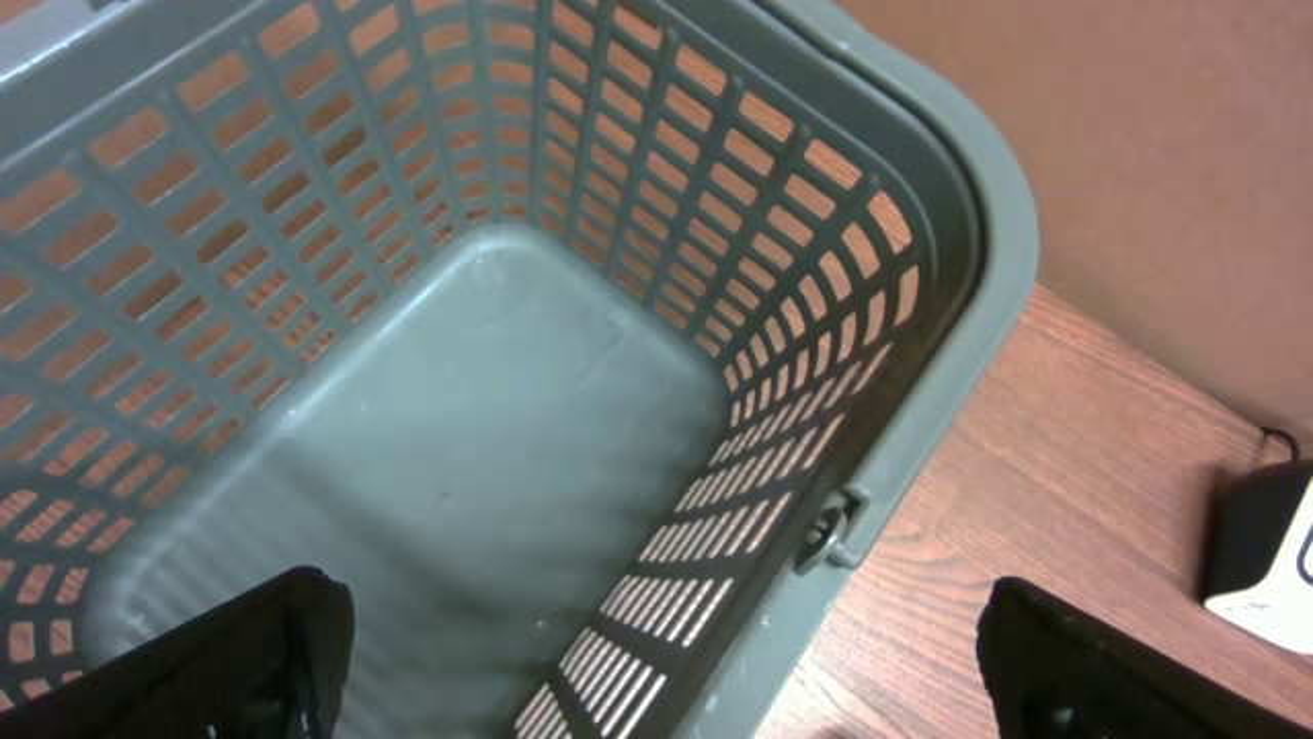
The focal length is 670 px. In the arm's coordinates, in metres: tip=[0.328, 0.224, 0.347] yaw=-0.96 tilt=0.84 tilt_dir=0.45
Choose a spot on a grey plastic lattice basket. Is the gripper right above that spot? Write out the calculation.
Grey plastic lattice basket: at (957, 142)
Spot straight below the gripper: (560, 620)
Error right in the picture ≈ 0.118 m
Error up in the picture ≈ 0.155 m
Picture right, in the arm's axes = (cos(yaw), sin(yaw)) = (cos(-0.96), sin(-0.96)) = (0.574, -0.819)
Picture up, in the arm's axes = (-sin(yaw), cos(yaw)) = (0.819, 0.574)
Move = error right × picture right + error up × picture up = 0.118 × (0.574, -0.819) + 0.155 × (0.819, 0.574) = (0.195, -0.008) m
New position = tip + move = (0.328, 0.224) + (0.195, -0.008) = (0.523, 0.216) m
Distance to move = √(0.195² + (-0.008)²) = 0.195 m
Lined up (within 0.02 m)? 0.195 ≥ 0.02, so no
